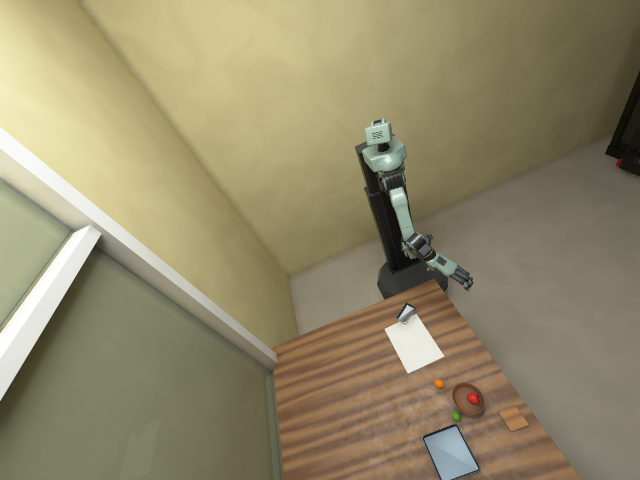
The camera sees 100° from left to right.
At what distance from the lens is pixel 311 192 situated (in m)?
2.477

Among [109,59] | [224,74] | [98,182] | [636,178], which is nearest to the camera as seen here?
[98,182]

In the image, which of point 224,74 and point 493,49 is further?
point 493,49

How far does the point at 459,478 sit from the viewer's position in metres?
1.028

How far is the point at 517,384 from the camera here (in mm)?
1762

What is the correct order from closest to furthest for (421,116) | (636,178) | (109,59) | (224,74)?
(109,59) < (224,74) < (421,116) < (636,178)

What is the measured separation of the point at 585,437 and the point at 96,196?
265.7cm

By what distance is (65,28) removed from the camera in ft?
3.988

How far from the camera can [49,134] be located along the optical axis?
89.7 centimetres

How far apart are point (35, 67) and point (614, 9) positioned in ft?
11.881

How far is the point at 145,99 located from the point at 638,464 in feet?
11.053

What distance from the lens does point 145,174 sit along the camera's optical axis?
4.323ft

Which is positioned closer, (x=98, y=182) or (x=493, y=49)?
(x=98, y=182)

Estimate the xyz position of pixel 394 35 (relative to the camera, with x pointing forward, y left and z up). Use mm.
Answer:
(1841, -507, 1391)

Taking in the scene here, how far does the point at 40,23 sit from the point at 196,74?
752 millimetres

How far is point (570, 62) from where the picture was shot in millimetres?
2252

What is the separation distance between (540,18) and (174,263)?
2958mm

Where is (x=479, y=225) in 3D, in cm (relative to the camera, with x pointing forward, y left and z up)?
(267.8, -157.8, 14.3)

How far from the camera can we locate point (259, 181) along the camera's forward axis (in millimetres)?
2292

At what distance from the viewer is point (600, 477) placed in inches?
54.99

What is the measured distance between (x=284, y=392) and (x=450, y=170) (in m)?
2.442

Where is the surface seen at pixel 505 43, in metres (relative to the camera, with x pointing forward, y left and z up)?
(2.038, -1.397, 1.480)

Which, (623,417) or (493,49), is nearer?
(623,417)
